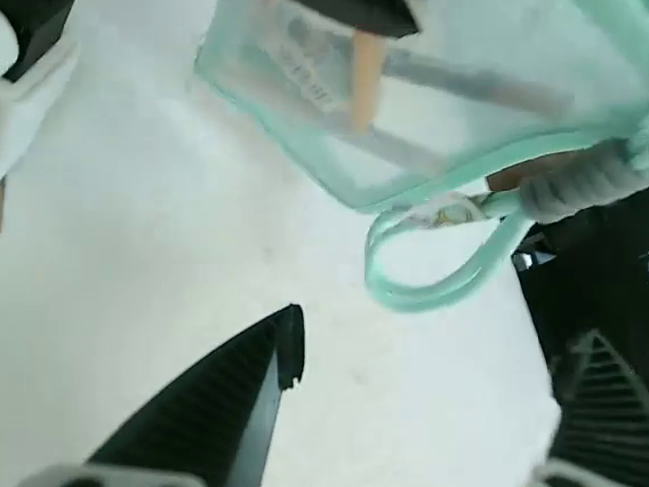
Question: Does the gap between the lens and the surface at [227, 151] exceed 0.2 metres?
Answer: Yes

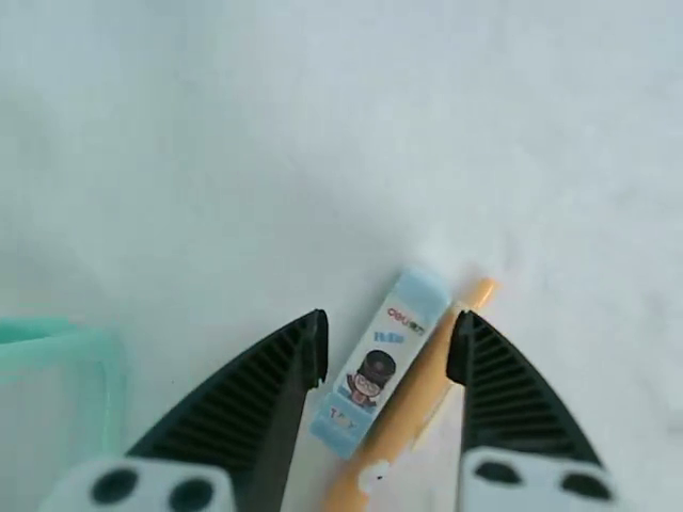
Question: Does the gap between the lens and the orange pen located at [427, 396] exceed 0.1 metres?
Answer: Yes

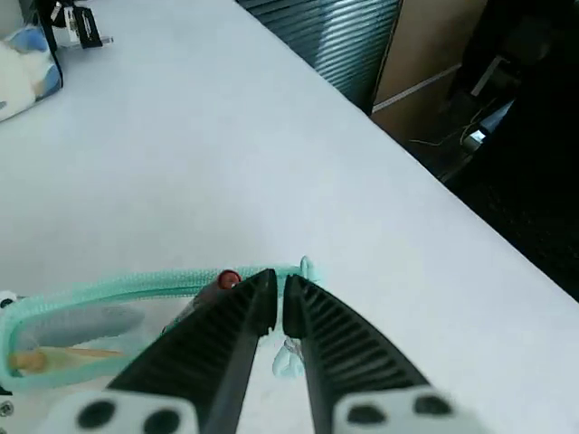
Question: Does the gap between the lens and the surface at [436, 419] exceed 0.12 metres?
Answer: No

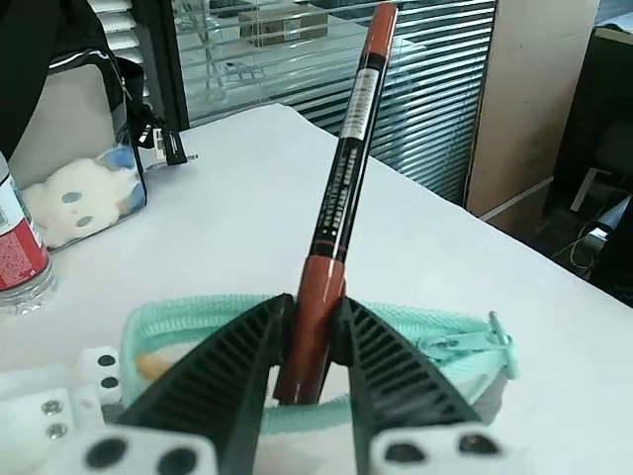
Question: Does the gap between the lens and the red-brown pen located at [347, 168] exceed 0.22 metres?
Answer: No

